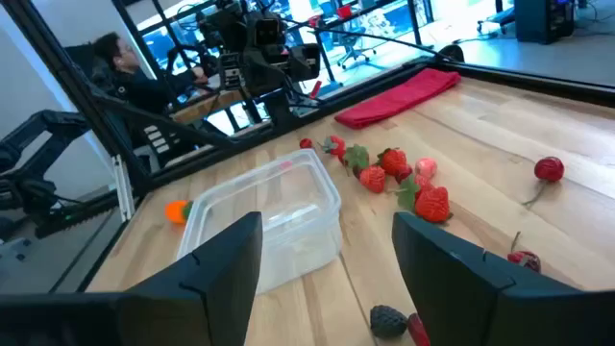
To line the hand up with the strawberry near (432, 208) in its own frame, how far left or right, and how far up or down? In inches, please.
4.3 inches to the right, 3.2 inches down
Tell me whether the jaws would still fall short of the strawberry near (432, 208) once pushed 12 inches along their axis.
nope
